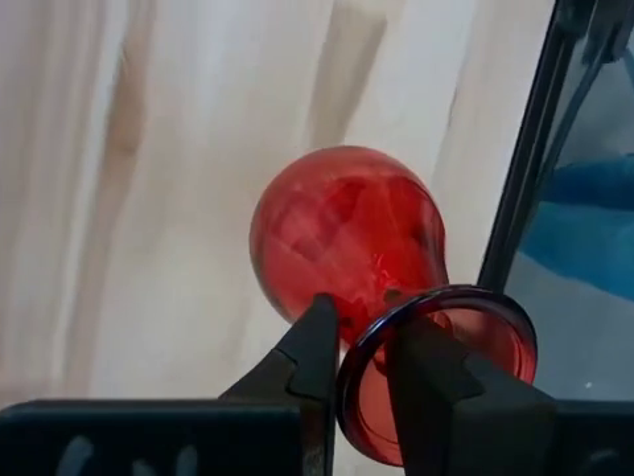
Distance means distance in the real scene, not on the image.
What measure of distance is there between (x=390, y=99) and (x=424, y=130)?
28 mm

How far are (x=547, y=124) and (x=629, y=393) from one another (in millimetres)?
1718

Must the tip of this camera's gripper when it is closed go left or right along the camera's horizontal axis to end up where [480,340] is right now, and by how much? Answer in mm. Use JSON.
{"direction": "right", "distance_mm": 26}

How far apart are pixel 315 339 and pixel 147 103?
0.579ft

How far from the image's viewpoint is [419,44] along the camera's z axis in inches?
9.47

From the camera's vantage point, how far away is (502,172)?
0.269m

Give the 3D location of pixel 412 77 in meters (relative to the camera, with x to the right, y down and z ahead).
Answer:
(0.055, -0.092, 0.243)

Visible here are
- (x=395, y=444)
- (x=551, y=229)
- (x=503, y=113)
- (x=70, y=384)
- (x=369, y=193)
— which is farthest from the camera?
(x=551, y=229)

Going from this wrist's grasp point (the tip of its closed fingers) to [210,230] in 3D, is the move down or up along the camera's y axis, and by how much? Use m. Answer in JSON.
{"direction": "up", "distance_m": 0.024}

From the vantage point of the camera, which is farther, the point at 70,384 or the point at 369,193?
the point at 70,384

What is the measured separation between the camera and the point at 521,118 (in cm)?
26.6

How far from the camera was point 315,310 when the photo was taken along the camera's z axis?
94mm

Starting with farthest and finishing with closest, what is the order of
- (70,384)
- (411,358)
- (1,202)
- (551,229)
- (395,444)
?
(551,229), (70,384), (1,202), (395,444), (411,358)

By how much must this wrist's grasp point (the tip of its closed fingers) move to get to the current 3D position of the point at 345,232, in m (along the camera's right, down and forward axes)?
(-0.004, -0.022, 0.012)

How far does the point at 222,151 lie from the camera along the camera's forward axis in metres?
0.223

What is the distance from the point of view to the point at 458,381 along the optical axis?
0.064 metres

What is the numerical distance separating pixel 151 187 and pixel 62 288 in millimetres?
67

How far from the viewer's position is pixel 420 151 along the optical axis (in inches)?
9.93

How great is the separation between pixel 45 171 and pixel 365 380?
19.0cm

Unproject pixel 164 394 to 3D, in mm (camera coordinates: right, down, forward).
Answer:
(-84, 87, 237)

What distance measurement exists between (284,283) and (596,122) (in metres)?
1.530

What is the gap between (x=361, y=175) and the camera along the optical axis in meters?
0.133

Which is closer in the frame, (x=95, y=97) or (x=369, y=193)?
(x=369, y=193)

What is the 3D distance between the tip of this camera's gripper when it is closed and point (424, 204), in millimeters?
44

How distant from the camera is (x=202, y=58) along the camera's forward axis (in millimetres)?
214

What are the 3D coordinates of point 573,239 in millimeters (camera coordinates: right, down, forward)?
(476, 4, 777)
